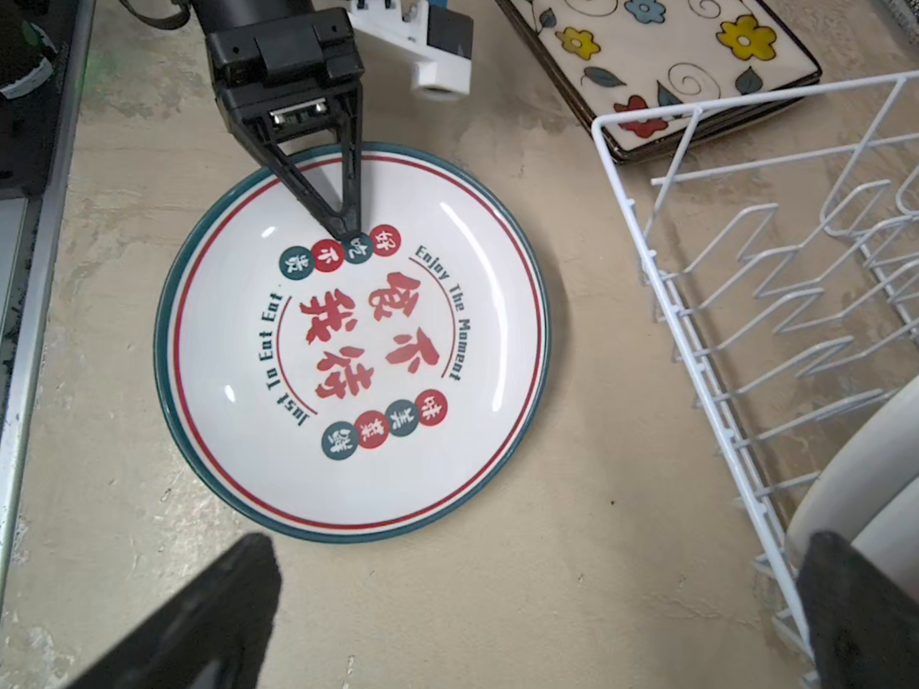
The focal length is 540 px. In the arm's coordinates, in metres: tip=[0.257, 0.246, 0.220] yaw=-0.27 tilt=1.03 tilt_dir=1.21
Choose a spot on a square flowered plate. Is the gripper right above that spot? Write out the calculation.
Square flowered plate: pixel (641, 23)
Where the gripper would land: (474, 607)
Offset right in the picture ~ 0.104 m
Offset up in the picture ~ 0.388 m
Picture right, in the arm's axes = (cos(yaw), sin(yaw)) = (cos(-0.27), sin(-0.27)) = (0.964, -0.267)
Picture up, in the arm's axes = (-sin(yaw), cos(yaw)) = (0.267, 0.964)
Move = offset right * picture right + offset up * picture up = 0.104 * (0.964, -0.267) + 0.388 * (0.267, 0.964) = (0.204, 0.346) m
Goal = tip + move = (0.257, 0.246) + (0.204, 0.346) = (0.461, 0.592) m
Distance to move = sqrt(0.204**2 + 0.346**2) = 0.402 m
Lined up (within 0.02 m)? 0.402 >= 0.02, so no
